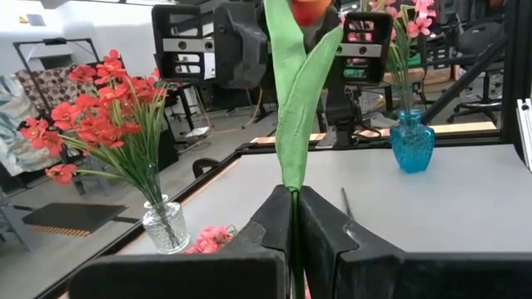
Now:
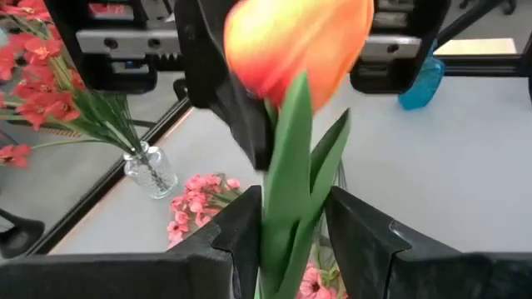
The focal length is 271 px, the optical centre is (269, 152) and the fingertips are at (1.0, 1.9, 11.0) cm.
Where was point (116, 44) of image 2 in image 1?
[185, 45]
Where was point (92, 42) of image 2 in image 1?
[171, 44]
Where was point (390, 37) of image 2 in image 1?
[359, 44]
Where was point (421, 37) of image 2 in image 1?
[381, 43]
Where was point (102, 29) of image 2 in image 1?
[178, 38]
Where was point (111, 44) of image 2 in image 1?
[182, 45]
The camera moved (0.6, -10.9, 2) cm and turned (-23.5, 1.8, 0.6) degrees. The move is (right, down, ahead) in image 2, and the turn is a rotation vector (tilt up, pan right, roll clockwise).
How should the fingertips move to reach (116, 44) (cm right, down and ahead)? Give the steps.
Same point in image 1: (185, 45)
Lens distortion: small
Corrected for the turn = (185, 45) rotated by (23.5, -1.8, -0.6) degrees = (145, -121)
Parallax in y = -121 − 44 = -165 px
Pixels from centre = -121 − 152 = -273 px
Depth = (focal length × move down − pixels from centre × move ahead) / parallax = (271 × (-10.9) − (-273) × 2) / (-165) = (-2953.9 − (-546)) / (-165) = -2407.9 / (-165) = 14.6 cm
Right of the camera ≈ -8.4 cm
Down from the camera ≈ -5.9 cm
From the fingertips = (right, down, depth) − fingertips = (-8.4, -5.9, 14.6) − (1.0, 1.9, 11.0) = (-9.4, -7.8, 3.6) cm
Between the fingers? no
